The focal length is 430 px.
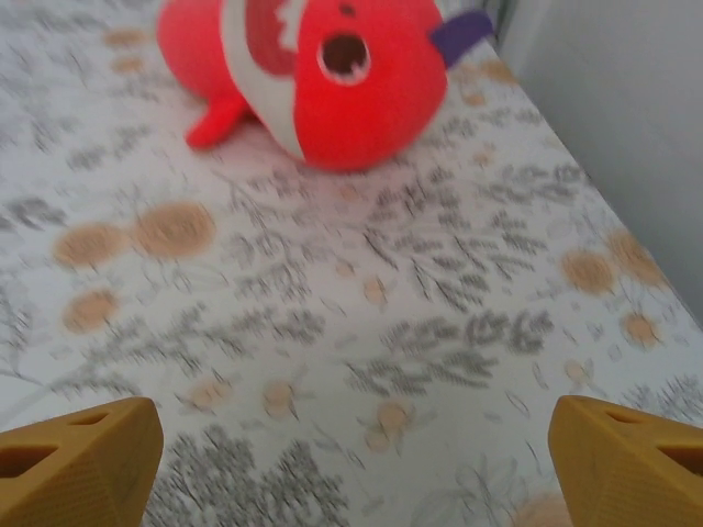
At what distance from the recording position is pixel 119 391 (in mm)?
171

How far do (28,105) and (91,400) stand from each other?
0.21 meters

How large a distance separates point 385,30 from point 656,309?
198mm

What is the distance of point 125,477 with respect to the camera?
81 millimetres

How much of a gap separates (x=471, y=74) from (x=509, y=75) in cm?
3.3

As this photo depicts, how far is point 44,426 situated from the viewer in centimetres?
7.7

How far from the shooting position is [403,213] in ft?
0.81

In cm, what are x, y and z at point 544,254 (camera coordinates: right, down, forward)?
(10.7, -0.5, 24.0)

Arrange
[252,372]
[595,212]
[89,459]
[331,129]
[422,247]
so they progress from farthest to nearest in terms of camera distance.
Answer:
[595,212]
[422,247]
[331,129]
[252,372]
[89,459]

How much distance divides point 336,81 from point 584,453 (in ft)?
0.57

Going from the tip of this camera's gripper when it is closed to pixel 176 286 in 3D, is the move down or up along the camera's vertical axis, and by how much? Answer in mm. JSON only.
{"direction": "up", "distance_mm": 23}

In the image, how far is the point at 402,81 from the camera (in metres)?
0.20

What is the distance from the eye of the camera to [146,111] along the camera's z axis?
0.28m

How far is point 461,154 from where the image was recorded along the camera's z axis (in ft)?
0.94

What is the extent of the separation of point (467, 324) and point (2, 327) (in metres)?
0.20

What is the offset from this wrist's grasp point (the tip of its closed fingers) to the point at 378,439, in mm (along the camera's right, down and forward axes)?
(10, 36, 77)

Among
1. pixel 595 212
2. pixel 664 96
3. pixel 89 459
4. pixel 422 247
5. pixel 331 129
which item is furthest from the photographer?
pixel 664 96

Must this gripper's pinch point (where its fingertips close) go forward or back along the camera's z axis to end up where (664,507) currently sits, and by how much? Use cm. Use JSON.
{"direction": "back", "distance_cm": 3.2}

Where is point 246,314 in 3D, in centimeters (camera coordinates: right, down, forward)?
(-4.8, 2.4, 19.8)

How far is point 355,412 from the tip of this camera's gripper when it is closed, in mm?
87

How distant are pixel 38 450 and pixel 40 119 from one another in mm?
264

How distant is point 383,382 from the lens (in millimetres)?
185

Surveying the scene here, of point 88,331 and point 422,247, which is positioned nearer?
point 88,331

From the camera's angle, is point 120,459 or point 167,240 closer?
point 120,459

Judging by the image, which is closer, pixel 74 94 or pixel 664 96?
pixel 74 94

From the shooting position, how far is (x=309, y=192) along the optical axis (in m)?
0.25

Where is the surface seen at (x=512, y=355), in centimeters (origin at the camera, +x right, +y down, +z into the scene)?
(7.4, 4.3, 20.0)
